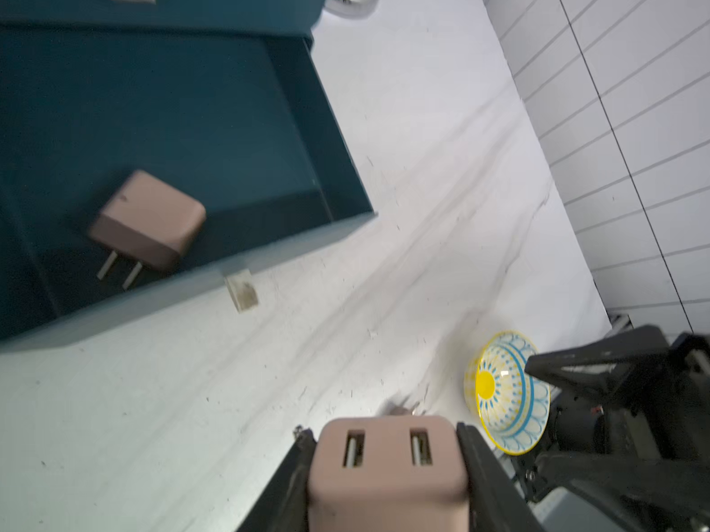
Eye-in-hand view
Depth of the pinkish-beige plug at (386, 469) from the viewer (millimetres)? approximately 73 millimetres
At what distance from the camera does the spot at pixel (174, 392) appear (millimetres)? approximately 251 millimetres
Measured from the camera, is the spot at pixel (694, 113) farther than the spot at pixel (120, 97)? Write 1 for yes and 0 for no. 1
Between the spot at pixel (566, 118) and the spot at pixel (190, 145), which is further from where the shot was taken? the spot at pixel (566, 118)
